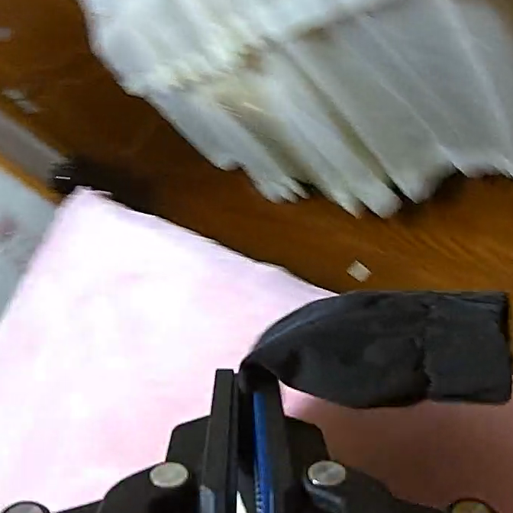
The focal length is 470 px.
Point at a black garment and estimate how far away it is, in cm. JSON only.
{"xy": [357, 348], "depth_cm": 11.8}
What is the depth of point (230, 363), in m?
0.402
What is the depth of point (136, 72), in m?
1.534
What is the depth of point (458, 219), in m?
1.006
